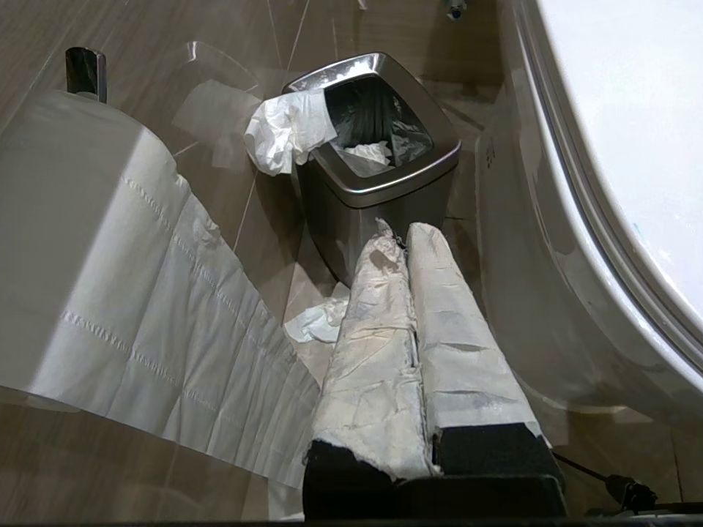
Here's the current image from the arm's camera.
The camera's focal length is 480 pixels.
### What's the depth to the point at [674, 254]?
From the lens, the point at [674, 254] is about 32.0 centimetres away.

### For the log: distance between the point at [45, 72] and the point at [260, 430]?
The distance from the point at [45, 72] to the point at [260, 430] is 24.9 centimetres.

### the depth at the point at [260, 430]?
In this image, the depth of the point at [260, 430] is roughly 33.1 centimetres.

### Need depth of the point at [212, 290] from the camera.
From where the picture was taken, the point at [212, 290] is about 24.0 centimetres away.

